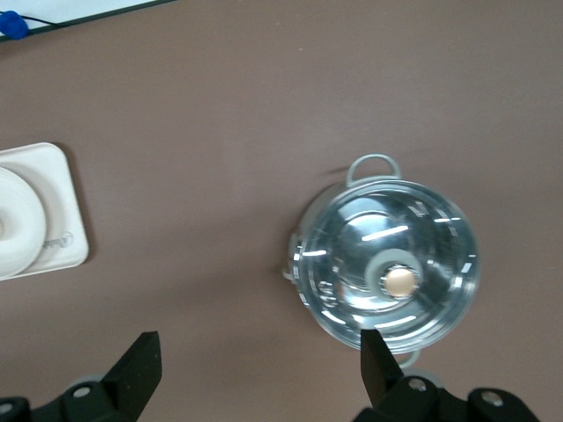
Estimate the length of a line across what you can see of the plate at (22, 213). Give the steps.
Physical span ≈ 16.1 cm
Edges: (23, 179), (23, 269)
Apparent span = 269 − 179 = 90 px
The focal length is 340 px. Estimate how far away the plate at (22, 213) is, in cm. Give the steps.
Distance = focal length × physical span / apparent span = 340 × 16.1 / 90 = 60.8 cm
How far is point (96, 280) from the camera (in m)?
0.611
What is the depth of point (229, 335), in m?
0.615
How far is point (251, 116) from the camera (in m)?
0.574
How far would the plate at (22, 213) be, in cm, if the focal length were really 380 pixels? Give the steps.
Distance = focal length × physical span / apparent span = 380 × 16.1 / 90 = 68.0 cm
